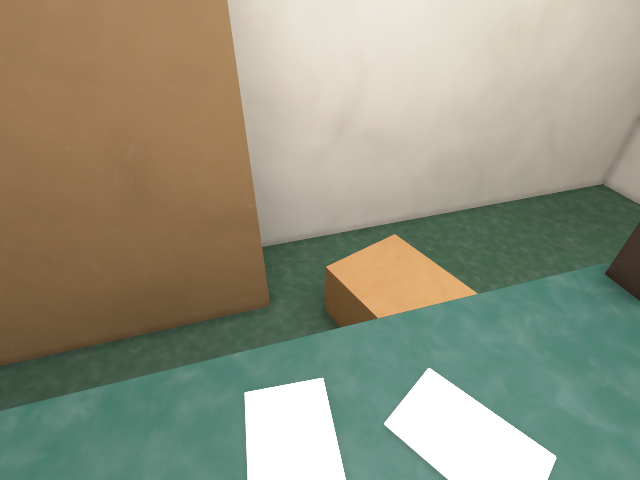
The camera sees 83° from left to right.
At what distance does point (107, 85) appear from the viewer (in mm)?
879

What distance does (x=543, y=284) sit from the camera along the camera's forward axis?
53.1 centimetres

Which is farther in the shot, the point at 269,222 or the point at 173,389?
the point at 269,222

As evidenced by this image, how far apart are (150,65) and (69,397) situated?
780 millimetres

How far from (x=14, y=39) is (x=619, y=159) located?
2820mm

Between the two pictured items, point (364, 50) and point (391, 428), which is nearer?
point (391, 428)

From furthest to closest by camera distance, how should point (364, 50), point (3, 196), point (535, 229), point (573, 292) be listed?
point (535, 229), point (364, 50), point (3, 196), point (573, 292)

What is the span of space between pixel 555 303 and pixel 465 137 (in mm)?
1449

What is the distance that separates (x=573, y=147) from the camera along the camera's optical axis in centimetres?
201.7

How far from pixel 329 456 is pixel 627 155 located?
2.614m

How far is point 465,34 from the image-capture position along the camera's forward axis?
1.460m

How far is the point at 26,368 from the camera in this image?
4.250ft

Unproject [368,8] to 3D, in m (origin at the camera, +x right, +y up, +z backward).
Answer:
(0.175, 0.838, -1.303)

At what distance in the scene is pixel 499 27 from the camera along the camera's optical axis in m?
1.482

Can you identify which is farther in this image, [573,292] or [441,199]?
[441,199]

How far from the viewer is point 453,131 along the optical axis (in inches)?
67.98

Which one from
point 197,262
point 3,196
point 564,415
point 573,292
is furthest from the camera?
point 197,262

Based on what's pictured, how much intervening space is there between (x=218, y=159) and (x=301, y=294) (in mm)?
722

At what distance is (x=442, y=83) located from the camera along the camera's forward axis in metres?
1.561

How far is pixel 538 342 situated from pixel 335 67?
125.2 centimetres

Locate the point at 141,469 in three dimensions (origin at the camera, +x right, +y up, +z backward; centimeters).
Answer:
(-17.1, -22.0, -34.5)

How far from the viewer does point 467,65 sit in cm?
154.3

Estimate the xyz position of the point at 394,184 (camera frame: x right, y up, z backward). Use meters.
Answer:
(0.376, 0.280, -1.819)
